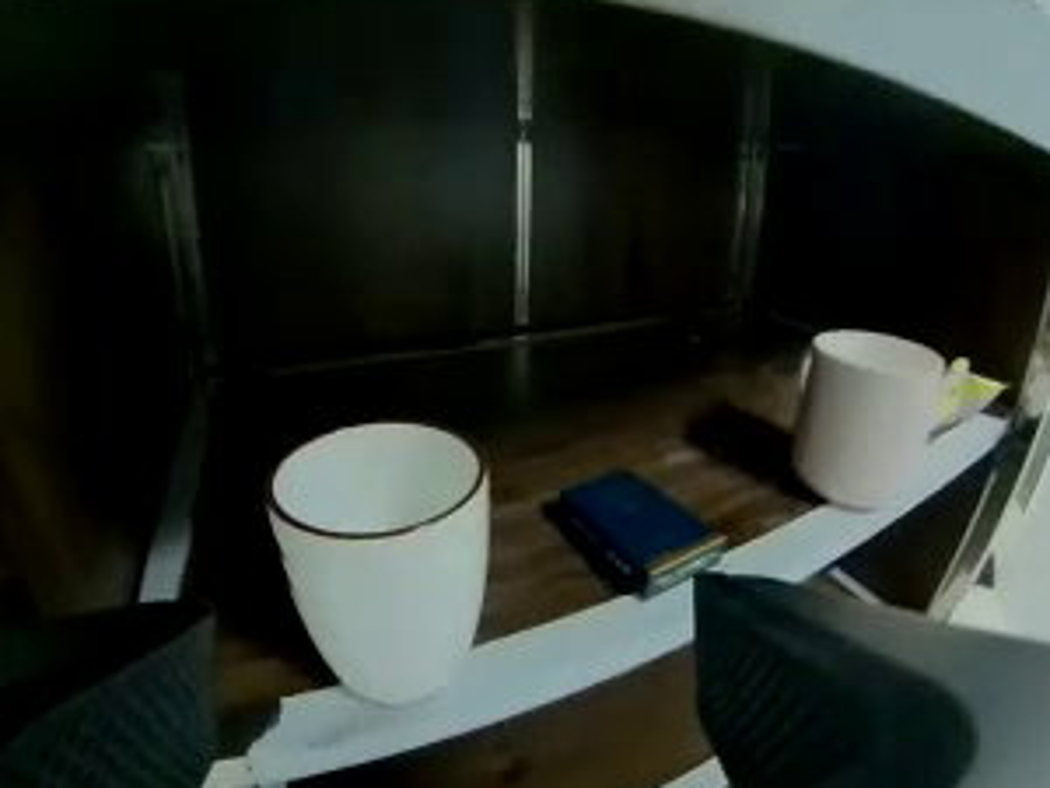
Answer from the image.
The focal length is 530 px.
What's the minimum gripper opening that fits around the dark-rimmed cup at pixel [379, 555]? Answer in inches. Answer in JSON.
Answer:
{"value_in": 2.8}
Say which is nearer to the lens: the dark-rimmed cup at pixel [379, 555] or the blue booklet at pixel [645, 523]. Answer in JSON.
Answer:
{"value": "dark-rimmed cup"}
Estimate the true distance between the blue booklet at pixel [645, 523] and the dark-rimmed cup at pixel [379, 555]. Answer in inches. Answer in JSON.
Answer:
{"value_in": 6.5}
